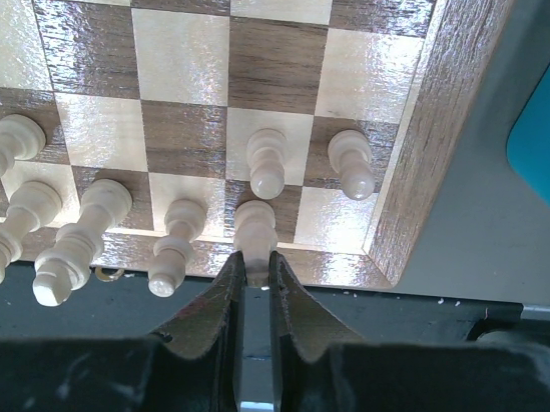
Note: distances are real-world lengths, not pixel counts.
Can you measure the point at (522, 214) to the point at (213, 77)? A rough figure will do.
16 cm
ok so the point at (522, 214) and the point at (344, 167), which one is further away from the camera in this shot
The point at (522, 214)
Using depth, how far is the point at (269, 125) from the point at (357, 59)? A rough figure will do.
4 cm
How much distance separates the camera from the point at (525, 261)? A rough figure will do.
21 cm
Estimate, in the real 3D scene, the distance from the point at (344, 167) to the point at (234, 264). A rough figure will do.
5 cm
